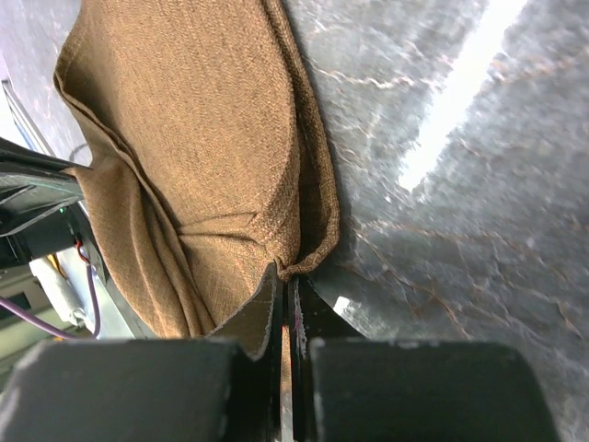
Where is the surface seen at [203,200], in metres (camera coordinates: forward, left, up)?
(0.186, 0.046, 0.011)

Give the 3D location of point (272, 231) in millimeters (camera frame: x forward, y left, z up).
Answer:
(133, 7, -4)

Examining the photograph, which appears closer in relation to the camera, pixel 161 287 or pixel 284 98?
pixel 284 98

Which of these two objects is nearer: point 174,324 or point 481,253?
point 481,253

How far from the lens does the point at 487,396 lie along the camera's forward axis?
0.101ft

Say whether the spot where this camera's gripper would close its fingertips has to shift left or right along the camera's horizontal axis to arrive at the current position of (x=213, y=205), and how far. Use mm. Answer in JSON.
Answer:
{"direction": "left", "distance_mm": 38}

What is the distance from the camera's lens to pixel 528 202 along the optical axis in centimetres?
7.9

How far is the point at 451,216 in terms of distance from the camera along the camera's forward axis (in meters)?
0.094

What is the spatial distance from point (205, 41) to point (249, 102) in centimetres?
3.4

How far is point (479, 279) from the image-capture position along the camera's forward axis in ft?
0.307

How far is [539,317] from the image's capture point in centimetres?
8.6

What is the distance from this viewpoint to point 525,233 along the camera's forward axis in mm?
82

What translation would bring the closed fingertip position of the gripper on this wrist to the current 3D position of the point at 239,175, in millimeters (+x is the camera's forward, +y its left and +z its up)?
(6, 21, 41)

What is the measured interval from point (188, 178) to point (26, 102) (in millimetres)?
460

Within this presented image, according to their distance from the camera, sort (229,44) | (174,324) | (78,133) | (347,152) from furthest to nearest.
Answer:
(78,133)
(174,324)
(229,44)
(347,152)

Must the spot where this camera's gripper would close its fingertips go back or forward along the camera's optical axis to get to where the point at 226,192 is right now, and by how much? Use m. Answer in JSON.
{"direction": "forward", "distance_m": 0.018}

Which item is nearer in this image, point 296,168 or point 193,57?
point 296,168

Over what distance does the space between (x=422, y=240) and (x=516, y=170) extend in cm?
3.2

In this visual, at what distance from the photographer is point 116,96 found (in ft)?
0.741

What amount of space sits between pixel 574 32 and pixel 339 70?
0.055 metres

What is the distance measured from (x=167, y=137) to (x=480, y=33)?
0.160m

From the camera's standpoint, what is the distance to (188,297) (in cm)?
20.2

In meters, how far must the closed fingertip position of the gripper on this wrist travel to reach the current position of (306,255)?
0.018

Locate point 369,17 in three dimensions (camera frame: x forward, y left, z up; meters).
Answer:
(0.091, -0.020, 0.052)

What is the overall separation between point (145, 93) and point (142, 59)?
0.68 inches

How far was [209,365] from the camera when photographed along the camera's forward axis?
0.107ft

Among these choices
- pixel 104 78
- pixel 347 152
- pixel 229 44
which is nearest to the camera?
pixel 347 152
